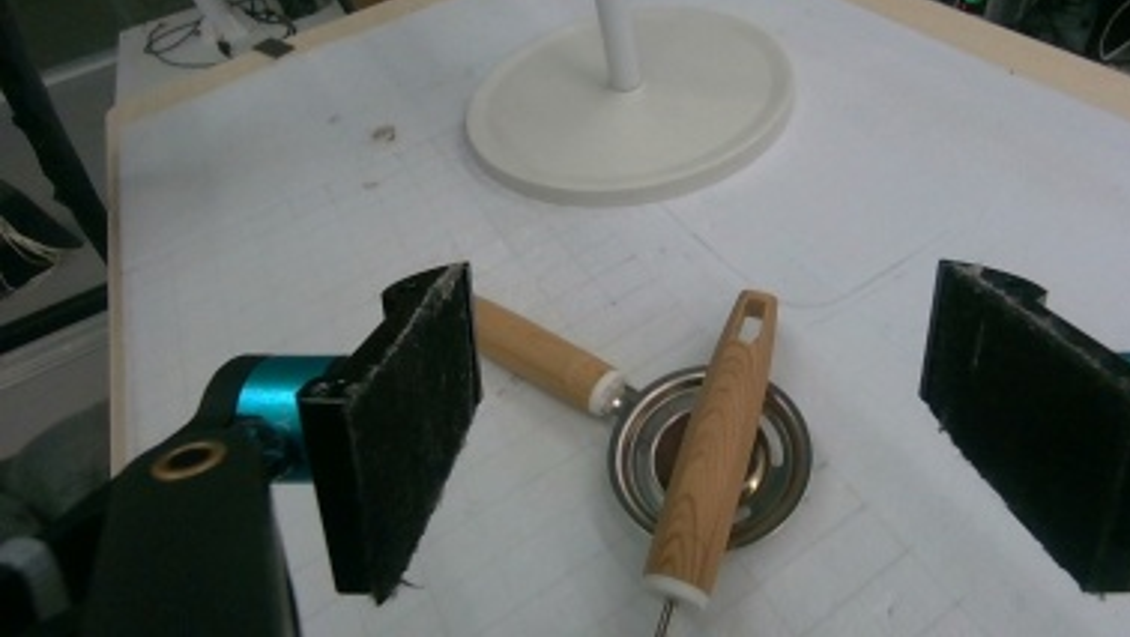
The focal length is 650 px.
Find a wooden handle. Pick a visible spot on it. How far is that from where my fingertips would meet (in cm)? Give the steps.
Where the fingertips would meet: at (685, 326), depth ≈ 11.2 cm
Wooden handle: at (701, 500), depth ≈ 19.9 cm
Forward = object depth - fingertip depth = 19.9 - 11.2 = 8.7 cm
Right of the fingertips ≈ 1.2 cm
Down from the fingertips ≈ 6.0 cm
Distance = √(forward² + right² + down²) = √(8.7² + 1.2² + 6.0²) = 10.6 cm
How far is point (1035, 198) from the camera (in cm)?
31.0
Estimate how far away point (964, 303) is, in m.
0.091
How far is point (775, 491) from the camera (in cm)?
21.9
